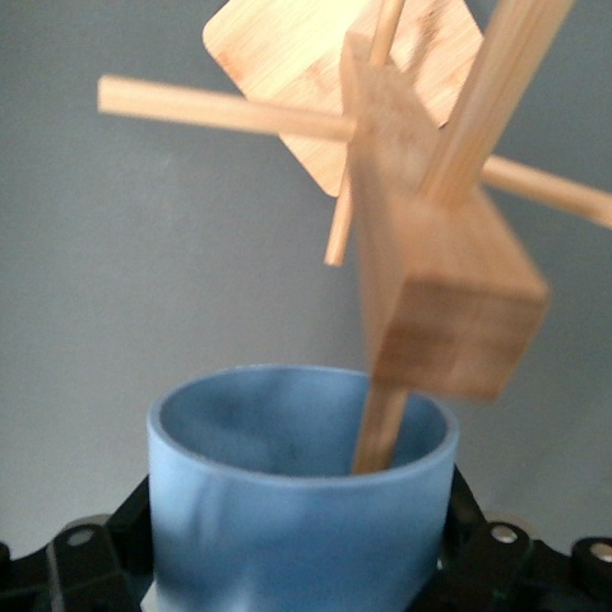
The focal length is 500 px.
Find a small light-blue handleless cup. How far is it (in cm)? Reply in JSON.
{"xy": [267, 525], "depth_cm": 9.1}
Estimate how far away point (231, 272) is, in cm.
47.0
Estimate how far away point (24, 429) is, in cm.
60.3
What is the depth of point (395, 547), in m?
0.10
